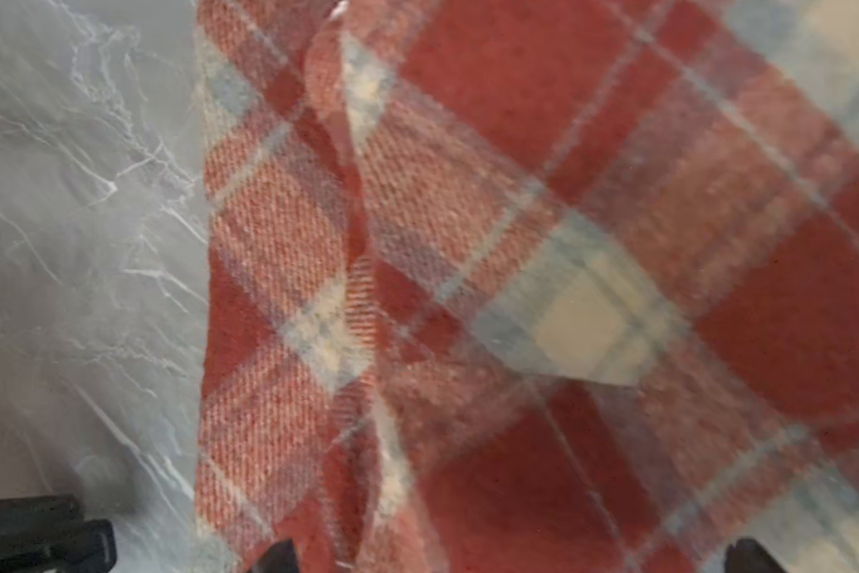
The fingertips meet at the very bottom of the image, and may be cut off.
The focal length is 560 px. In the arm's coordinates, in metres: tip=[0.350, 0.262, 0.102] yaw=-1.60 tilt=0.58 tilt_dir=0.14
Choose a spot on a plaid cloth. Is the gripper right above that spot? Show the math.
Plaid cloth: pixel (511, 423)
Going straight down, the gripper lands at: (526, 481)
Error right in the picture ≈ -0.004 m
Error up in the picture ≈ 0.013 m
Picture right, in the arm's axes = (cos(yaw), sin(yaw)) = (cos(-1.60), sin(-1.60)) = (-0.029, -1.000)
Picture up, in the arm's axes = (-sin(yaw), cos(yaw)) = (1.000, -0.029)
Move = error right × picture right + error up × picture up = -0.004 × (-0.029, -1.000) + 0.013 × (1.000, -0.029) = (0.013, 0.004) m
Target = tip + move = (0.350, 0.262) + (0.013, 0.004) = (0.363, 0.266) m
Length of the move = √(0.013² + 0.004²) = 0.014 m
Lined up (within 0.02 m)? 0.014 < 0.02, so yes
